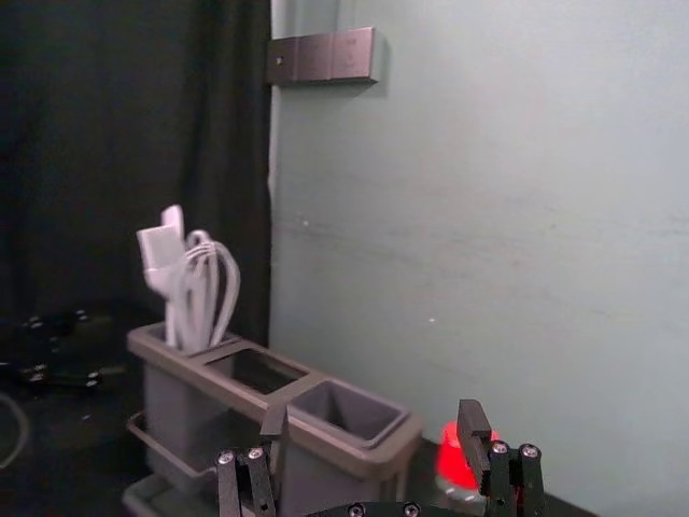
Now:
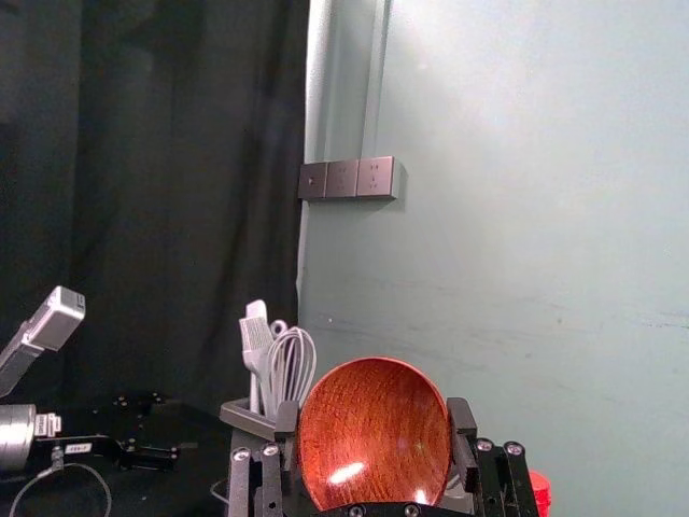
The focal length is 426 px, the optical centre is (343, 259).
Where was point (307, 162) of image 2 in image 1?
[275, 37]
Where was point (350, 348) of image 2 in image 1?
[327, 252]
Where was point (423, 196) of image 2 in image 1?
[409, 78]
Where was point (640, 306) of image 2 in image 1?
[647, 210]
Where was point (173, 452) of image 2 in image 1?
[92, 379]
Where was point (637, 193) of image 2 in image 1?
[668, 69]
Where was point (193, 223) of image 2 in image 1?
[142, 113]
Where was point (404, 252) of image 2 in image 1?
[385, 146]
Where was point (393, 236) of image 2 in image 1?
[374, 127]
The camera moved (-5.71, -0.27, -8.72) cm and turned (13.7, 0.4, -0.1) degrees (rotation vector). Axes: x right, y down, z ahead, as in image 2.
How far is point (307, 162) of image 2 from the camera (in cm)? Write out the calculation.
Same point in image 1: (275, 37)
Lens distortion: small
Corrected for the turn = (275, 37) rotated by (-13.7, -0.4, 0.1) degrees = (278, 154)
Parallax in x = 278 − 307 = -29 px
Pixels from centre = 278 − 343 = -65 px
Depth = (focal length × move right − pixels from centre × move ahead) / parallax = (426 × (-5.71) − (-65) × (-8.72)) / (-29) = (-2432.46 − 566.8) / (-29) = -2999.26 / (-29) = 103.4 cm
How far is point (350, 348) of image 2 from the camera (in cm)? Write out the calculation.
Same point in image 1: (327, 252)
Lens distortion: small
Corrected for the turn = (327, 252) rotated by (-13.7, -0.4, 0.1) degrees = (323, 355)
Parallax in x = 323 − 350 = -27 px
Pixels from centre = 323 − 343 = -20 px
Depth = (focal length × move right − pixels from centre × move ahead) / parallax = (426 × (-5.71) − (-20) × (-8.72)) / (-27) = (-2432.46 − 174.4) / (-27) = -2606.86 / (-27) = 96.6 cm
